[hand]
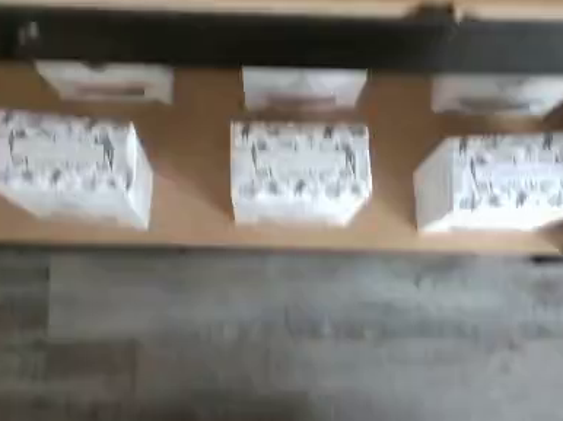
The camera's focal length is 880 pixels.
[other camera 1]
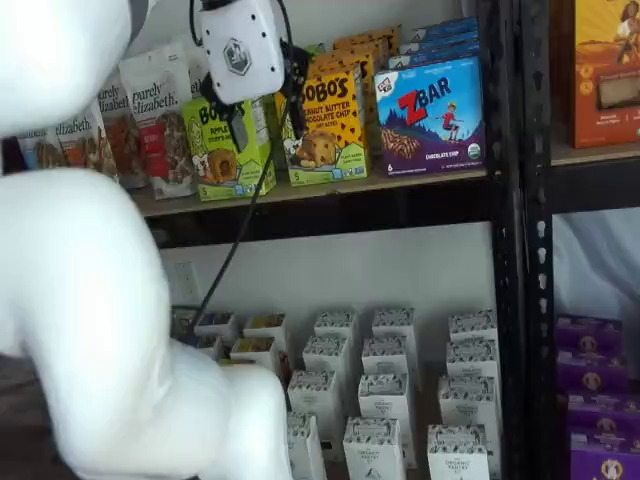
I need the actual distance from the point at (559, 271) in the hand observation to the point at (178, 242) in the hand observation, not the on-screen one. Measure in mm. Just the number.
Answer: 434
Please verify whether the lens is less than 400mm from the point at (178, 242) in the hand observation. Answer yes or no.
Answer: No.
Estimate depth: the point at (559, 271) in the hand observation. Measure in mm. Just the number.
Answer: 1008
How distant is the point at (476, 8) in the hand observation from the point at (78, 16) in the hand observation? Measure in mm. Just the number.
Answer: 135
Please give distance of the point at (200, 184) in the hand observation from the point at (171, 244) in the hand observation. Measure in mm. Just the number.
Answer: 71
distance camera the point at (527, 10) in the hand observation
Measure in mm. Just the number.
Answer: 296
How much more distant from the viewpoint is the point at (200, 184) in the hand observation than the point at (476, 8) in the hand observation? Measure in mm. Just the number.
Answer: 645
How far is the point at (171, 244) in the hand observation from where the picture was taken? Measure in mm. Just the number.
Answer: 934
